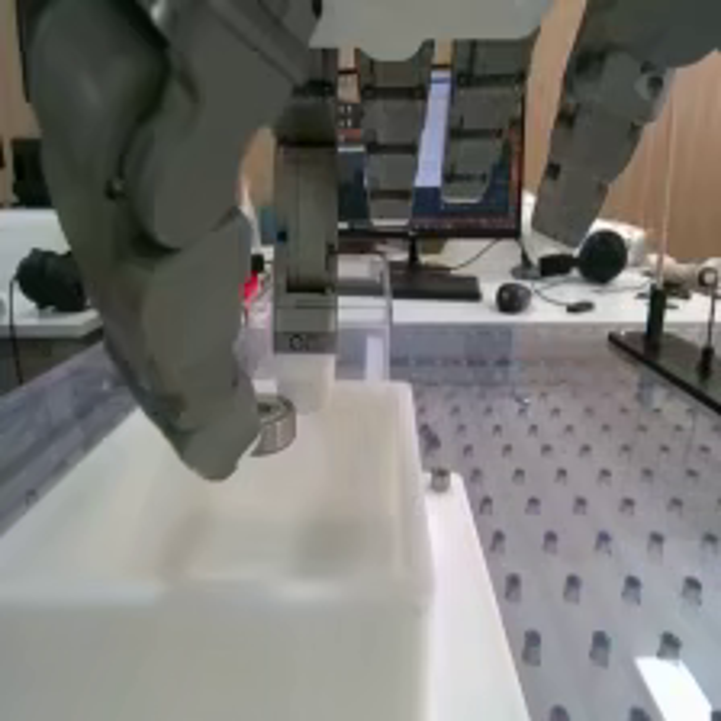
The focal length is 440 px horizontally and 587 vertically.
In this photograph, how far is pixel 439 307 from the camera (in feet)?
2.85

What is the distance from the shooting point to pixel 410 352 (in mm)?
428

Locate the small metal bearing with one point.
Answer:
(278,426)

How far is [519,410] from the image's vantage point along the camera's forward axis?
0.32 metres

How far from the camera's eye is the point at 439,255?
1.32 meters

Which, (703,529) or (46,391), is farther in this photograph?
(46,391)

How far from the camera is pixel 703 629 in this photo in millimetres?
161

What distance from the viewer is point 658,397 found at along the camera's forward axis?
1.101 feet

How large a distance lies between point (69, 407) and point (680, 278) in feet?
9.36

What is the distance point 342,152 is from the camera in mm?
1109

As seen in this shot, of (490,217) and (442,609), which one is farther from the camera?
(490,217)

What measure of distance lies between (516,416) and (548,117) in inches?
97.06

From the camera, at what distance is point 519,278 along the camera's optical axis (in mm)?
1124

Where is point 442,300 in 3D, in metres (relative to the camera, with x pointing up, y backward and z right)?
(0.091, -0.917, 0.161)

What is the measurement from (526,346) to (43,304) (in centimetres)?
85.9

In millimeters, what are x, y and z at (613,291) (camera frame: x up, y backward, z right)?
(115, -987, 559)

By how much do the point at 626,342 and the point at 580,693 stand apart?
35.6 centimetres

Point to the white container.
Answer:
(210, 651)

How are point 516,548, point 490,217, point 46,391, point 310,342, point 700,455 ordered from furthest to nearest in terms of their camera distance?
point 490,217 > point 46,391 > point 700,455 > point 516,548 > point 310,342
